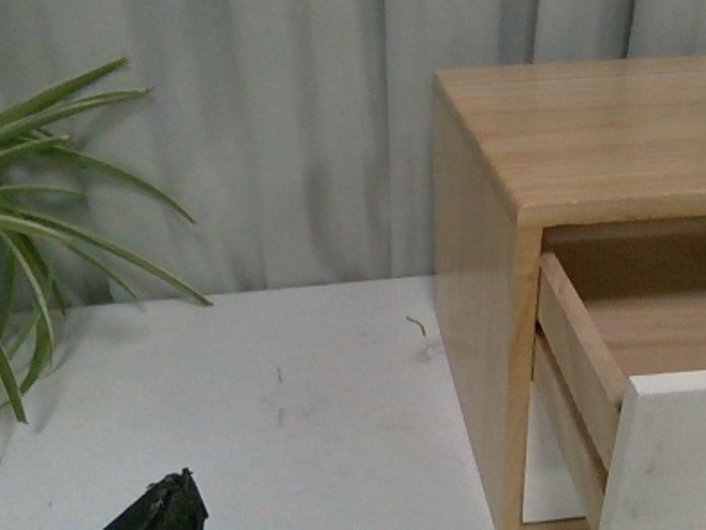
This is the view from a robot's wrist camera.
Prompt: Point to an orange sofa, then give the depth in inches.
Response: I don't see the orange sofa anywhere in the frame.

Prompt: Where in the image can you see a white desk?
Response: (x=317, y=464)

